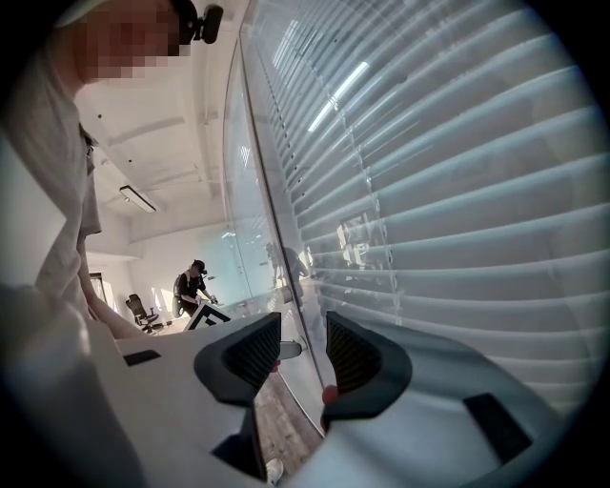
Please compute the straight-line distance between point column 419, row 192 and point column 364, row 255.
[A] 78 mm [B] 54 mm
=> A
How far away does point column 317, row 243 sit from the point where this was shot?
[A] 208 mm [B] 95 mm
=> A
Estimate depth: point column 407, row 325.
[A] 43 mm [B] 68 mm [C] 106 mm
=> C
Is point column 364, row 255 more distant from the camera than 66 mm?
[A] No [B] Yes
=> B
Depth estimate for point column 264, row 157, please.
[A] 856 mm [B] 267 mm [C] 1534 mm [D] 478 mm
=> B
